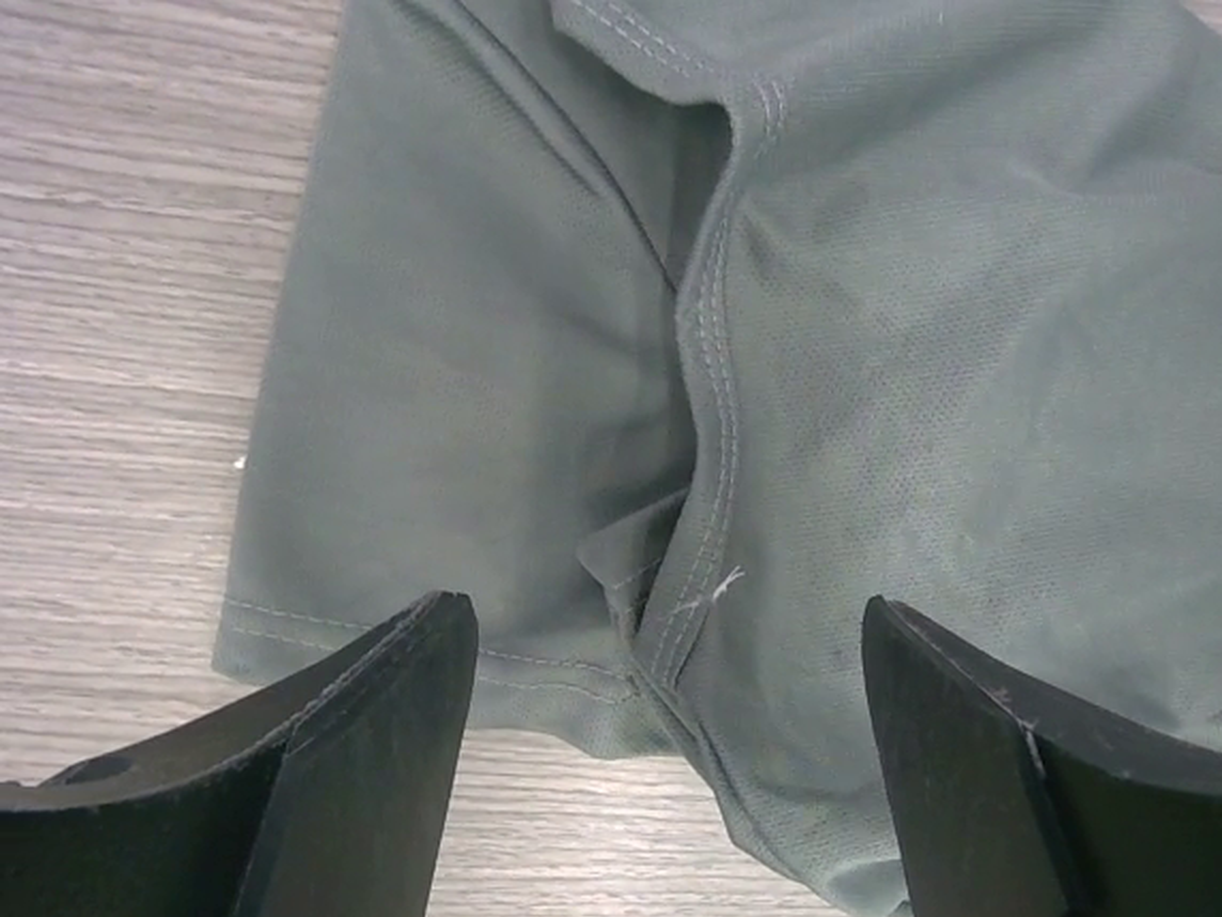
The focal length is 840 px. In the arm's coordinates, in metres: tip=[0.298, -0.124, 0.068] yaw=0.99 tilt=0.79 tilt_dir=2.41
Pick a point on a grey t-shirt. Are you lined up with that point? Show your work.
Grey t-shirt: at (714, 321)
Going straight down, the gripper lands at: (647, 589)
Offset right in the picture ≈ 0.016 m
Offset up in the picture ≈ 0.057 m
Picture right, in the arm's axes = (cos(yaw), sin(yaw)) = (cos(0.99), sin(0.99)) = (0.549, 0.836)
Picture up, in the arm's axes = (-sin(yaw), cos(yaw)) = (-0.836, 0.549)
Move = offset right · picture right + offset up · picture up = 0.016 · (0.549, 0.836) + 0.057 · (-0.836, 0.549) = (-0.039, 0.045) m
Goal = tip + move = (0.298, -0.124) + (-0.039, 0.045) = (0.259, -0.079) m
Distance to move = √((-0.039)² + 0.045²) = 0.060 m
Lined up (within 0.02 m)? 0.060 ≥ 0.02, so no
